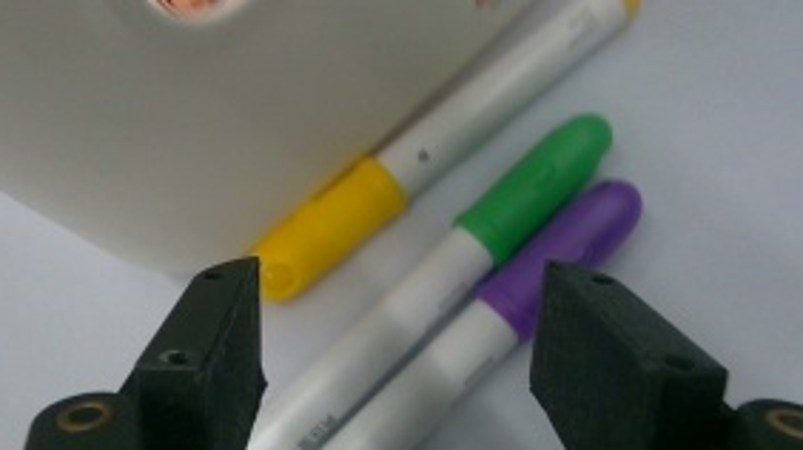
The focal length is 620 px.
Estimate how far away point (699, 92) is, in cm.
17.0
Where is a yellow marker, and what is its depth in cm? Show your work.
Pixel: (363, 200)
Edge pixels: (429, 113), (463, 155)
Size in the image = sqrt((463 - 429)^2 + (155 - 113)^2) = 54 px
Actual size: about 1.5 cm
Distance from the camera = focal length * actual size / size in the image = 620 * 1.5 / 54 = 17.2 cm
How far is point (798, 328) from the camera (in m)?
0.146
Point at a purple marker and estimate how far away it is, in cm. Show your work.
Pixel: (588, 229)
Edge pixels: (407, 367), (447, 408)
Size in the image = sqrt((447 - 407)^2 + (408 - 367)^2) = 57 px
Actual size: about 1.3 cm
Distance from the camera = focal length * actual size / size in the image = 620 * 1.3 / 57 = 14.1 cm
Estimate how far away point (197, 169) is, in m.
0.126
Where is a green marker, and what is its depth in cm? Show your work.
Pixel: (303, 417)
Edge pixels: (393, 287), (431, 326)
Size in the image = sqrt((431 - 393)^2 + (326 - 287)^2) = 54 px
Actual size: about 1.3 cm
Distance from the camera = focal length * actual size / size in the image = 620 * 1.3 / 54 = 14.9 cm
